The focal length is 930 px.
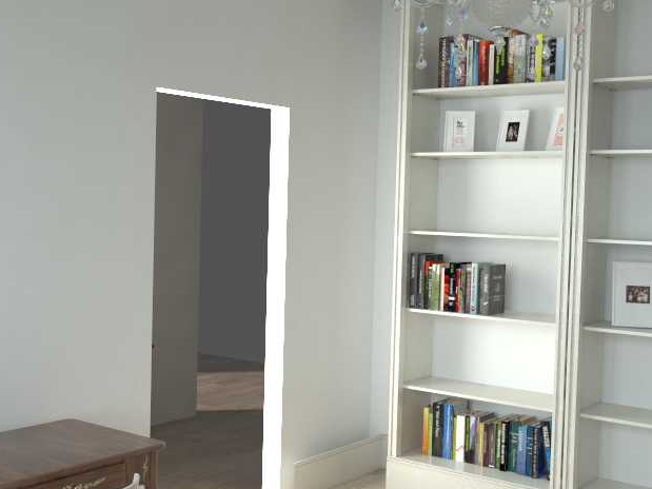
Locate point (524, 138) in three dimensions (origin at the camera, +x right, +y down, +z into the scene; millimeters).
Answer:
(1002, -536, 4724)

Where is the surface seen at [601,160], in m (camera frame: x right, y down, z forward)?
(1.33, -0.40, 4.49)

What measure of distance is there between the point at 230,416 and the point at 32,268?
129 inches

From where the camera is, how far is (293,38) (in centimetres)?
474

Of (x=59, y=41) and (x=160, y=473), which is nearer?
(x=59, y=41)

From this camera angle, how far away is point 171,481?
5055 mm

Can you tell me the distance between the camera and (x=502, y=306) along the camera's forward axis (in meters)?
4.80

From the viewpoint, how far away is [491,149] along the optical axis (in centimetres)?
497

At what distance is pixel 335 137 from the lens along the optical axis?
5065mm

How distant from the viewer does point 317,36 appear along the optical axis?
4.90 meters

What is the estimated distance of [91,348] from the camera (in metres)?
3.81

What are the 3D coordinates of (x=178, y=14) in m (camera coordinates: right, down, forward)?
(-0.65, -1.01, 4.10)

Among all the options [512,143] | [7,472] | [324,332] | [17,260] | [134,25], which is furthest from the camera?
[324,332]

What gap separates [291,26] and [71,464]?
2.58 meters

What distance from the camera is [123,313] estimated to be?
155 inches

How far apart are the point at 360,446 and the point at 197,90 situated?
7.33 ft

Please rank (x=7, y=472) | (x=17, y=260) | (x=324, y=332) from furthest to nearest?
1. (x=324, y=332)
2. (x=17, y=260)
3. (x=7, y=472)

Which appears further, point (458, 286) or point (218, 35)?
point (458, 286)

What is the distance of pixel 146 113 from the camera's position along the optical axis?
3.99 m

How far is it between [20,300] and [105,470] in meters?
0.81

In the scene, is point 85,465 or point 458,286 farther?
point 458,286

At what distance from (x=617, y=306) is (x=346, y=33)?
2.05 meters

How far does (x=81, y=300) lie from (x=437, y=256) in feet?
6.61
